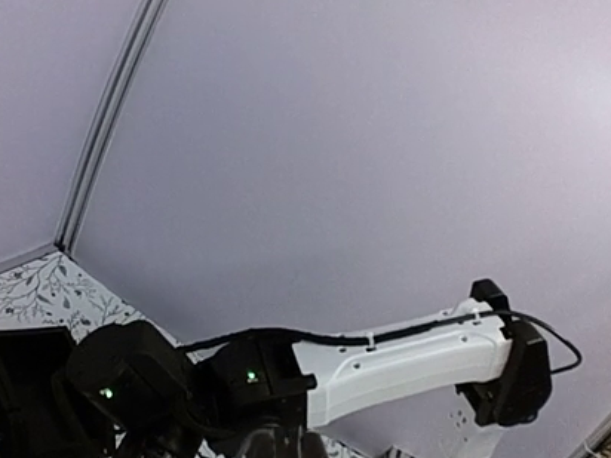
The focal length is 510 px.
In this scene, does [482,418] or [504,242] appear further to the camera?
[504,242]

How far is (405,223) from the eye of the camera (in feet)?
2.47

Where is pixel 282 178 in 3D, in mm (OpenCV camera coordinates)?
(-36, -79, 789)

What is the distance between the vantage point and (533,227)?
700 mm

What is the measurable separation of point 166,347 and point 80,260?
694 mm

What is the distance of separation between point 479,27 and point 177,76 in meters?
0.49

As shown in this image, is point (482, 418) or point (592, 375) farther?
point (592, 375)

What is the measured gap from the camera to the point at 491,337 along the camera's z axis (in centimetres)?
39.7

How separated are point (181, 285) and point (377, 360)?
0.58 metres

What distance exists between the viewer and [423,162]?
724 millimetres

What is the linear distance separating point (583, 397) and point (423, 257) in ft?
1.24

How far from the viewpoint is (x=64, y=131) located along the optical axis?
766 millimetres

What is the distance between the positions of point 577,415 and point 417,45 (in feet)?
2.17

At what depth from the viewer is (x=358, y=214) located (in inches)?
30.30

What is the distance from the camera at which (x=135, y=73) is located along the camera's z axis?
2.679 feet

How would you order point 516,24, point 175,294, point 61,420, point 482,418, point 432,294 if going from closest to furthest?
point 482,418 → point 61,420 → point 516,24 → point 432,294 → point 175,294

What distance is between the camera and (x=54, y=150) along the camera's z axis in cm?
76.8

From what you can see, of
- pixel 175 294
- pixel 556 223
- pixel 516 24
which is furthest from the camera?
pixel 175 294

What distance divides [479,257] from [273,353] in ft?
1.50

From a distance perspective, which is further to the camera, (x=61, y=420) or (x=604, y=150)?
(x=604, y=150)

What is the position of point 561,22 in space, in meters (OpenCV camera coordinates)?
(0.370, -0.288, 0.620)

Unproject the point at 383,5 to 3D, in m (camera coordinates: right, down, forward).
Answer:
(0.117, -0.326, 0.684)

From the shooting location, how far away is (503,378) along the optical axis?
0.41 meters
